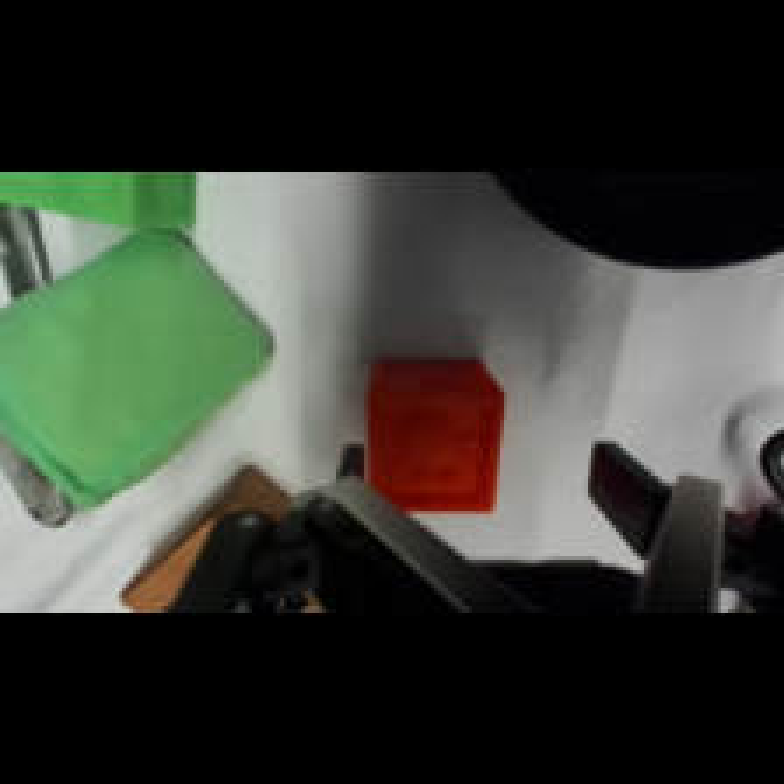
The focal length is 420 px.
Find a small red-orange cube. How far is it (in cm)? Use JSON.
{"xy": [435, 428], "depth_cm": 17.7}
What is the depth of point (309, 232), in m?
0.198
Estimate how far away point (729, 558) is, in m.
0.100
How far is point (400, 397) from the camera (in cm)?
17.2
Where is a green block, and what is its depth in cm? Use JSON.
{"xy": [106, 372], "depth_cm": 16.7}
